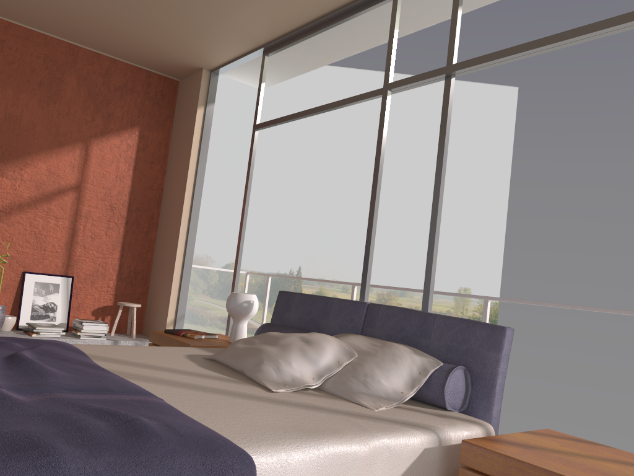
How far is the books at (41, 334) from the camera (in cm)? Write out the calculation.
Endpoints: (25, 332), (63, 333)
Physical span ≈ 35.7 cm
Span in pixels = √((63 - 25)² + (333 - 332)²) = 38 px
Focal length ≈ 550 px
Depth = focal length · physical span / span in pixels = 550 · 35.7 / 38 = 516.7 cm
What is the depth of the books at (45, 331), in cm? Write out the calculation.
Endpoints: (22, 330), (63, 331)
Physical span ≈ 38.1 cm
Span in pixels = √((63 - 22)² + (331 - 330)²) = 41 px
Depth = focal length · physical span / span in pixels = 550 · 38.1 / 41 = 511.1 cm
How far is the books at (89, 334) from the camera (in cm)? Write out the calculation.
Endpoints: (72, 333), (105, 336)
Physical span ≈ 32.4 cm
Span in pixels = √((105 - 72)² + (336 - 333)²) = 33 px
Depth = focal length · physical span / span in pixels = 550 · 32.4 / 33 = 540.0 cm
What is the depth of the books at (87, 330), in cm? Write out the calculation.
Endpoints: (73, 328), (108, 330)
Physical span ≈ 33.4 cm
Span in pixels = √((108 - 73)² + (330 - 328)²) = 35 px
Depth = focal length · physical span / span in pixels = 550 · 33.4 / 35 = 524.9 cm
